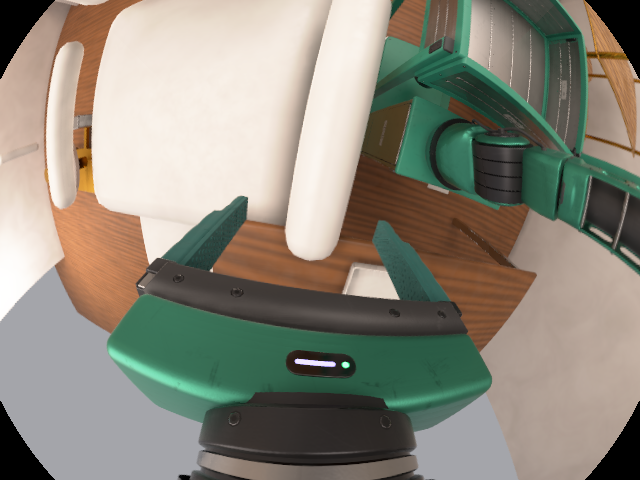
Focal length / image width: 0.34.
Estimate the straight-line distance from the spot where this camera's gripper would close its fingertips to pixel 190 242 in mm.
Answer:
122

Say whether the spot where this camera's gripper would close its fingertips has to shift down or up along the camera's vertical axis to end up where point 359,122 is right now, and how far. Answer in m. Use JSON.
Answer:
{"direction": "up", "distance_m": 0.199}

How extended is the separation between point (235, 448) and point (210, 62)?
69.9 cm

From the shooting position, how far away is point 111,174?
0.507m

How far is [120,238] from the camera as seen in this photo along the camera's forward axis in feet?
4.566

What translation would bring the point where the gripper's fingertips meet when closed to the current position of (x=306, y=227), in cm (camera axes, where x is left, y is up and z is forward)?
(2.1, 0.6, 23.7)

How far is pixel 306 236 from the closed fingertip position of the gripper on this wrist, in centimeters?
24.7

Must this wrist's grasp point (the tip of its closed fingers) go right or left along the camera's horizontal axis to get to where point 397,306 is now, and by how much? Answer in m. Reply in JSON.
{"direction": "right", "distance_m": 0.038}

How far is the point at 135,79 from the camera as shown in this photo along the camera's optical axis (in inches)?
14.52

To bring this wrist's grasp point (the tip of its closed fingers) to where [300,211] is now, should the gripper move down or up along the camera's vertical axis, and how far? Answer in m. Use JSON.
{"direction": "up", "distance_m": 0.038}

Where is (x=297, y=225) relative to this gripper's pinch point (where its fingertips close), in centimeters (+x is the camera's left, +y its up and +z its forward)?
(4.0, 1.0, 24.2)

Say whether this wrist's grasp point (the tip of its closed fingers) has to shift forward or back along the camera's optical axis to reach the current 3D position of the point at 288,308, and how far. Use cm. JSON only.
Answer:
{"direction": "back", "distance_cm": 13.8}

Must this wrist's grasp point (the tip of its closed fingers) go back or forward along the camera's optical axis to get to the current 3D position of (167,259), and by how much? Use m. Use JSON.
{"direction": "back", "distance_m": 0.118}

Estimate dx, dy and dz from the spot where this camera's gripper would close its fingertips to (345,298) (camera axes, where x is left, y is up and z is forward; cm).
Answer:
(-1.7, -4.2, -12.8)

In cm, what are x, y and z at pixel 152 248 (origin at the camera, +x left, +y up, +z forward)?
(86.2, -4.4, 87.7)

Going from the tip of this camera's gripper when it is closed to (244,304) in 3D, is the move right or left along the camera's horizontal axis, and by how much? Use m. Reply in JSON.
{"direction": "left", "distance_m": 0.018}

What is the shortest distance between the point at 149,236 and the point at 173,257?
1085mm

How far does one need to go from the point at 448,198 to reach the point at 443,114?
107.2 cm

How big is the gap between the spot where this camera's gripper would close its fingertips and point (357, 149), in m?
0.254

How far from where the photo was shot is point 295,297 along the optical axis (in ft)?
0.244
